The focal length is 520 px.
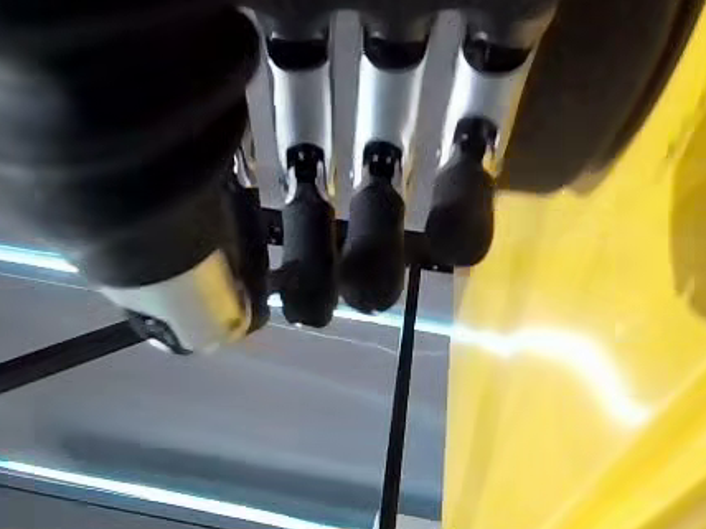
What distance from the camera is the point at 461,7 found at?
8.8 centimetres

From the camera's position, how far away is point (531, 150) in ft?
0.54

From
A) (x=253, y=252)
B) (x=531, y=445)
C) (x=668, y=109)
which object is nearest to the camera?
(x=253, y=252)

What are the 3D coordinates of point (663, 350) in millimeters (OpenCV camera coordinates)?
(67, 19, 116)

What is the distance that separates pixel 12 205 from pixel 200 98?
28 millimetres

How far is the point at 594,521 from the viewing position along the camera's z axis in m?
0.13

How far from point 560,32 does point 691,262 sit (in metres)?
0.07

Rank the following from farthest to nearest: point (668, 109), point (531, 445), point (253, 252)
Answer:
point (531, 445)
point (668, 109)
point (253, 252)

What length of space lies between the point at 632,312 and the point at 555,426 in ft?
0.19

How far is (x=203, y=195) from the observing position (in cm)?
6.8

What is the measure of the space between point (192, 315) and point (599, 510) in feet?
0.37

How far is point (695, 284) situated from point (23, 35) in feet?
0.39

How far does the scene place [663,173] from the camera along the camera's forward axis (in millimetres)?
128

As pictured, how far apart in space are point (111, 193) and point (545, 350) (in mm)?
173

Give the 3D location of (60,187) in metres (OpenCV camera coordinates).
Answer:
(-0.034, -0.009, 0.059)

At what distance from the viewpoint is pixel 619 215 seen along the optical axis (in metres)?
0.15

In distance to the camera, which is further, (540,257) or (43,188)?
(540,257)

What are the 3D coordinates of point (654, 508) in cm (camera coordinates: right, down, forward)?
(6.2, 5.1, 11.0)

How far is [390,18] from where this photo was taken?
0.286ft

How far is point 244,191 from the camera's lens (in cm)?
8.6

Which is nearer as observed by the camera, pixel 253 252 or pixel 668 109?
pixel 253 252

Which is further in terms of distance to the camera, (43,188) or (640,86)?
(640,86)

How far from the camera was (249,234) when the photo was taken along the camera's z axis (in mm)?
90
